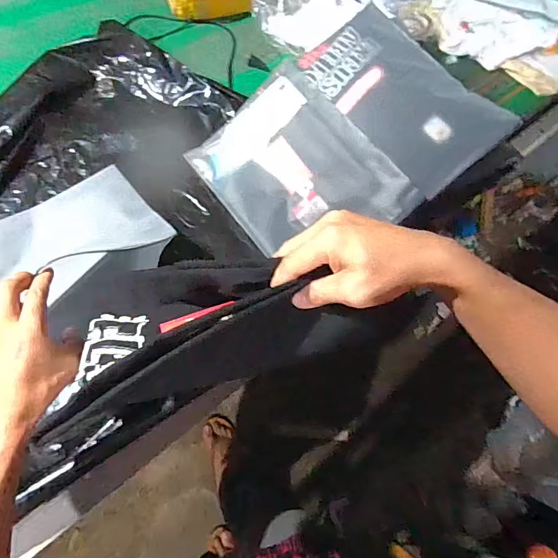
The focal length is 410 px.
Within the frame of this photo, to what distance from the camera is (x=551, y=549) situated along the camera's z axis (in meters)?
1.120

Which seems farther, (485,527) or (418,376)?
(418,376)

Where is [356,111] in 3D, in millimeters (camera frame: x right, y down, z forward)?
(124, -272, 650)

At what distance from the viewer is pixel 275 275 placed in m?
0.352

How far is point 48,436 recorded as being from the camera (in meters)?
0.295

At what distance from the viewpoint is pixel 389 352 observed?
4.937 ft

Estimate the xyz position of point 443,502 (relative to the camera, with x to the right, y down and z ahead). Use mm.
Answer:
(525, 712, 1400)

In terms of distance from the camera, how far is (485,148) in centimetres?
60.4

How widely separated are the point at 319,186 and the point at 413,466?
1173 millimetres

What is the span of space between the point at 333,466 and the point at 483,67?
1.287 meters

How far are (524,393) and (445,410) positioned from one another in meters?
1.162

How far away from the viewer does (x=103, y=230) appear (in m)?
0.646

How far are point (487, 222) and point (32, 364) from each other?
73.55 inches

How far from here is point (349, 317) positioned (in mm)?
1522

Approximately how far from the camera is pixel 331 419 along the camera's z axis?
4.977 feet

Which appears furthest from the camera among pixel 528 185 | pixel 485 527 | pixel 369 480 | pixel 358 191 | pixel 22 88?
pixel 528 185

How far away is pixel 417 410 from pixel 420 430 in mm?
63

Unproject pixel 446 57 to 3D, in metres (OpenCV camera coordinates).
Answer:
(0.393, -0.524, 0.946)

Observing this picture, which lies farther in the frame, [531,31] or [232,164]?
[531,31]

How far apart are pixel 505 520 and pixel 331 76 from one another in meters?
1.245

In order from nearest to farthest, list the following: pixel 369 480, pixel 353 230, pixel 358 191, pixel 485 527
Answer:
pixel 353 230 < pixel 358 191 < pixel 485 527 < pixel 369 480

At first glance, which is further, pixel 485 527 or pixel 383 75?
pixel 485 527

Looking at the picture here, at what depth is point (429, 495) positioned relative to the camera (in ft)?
4.636
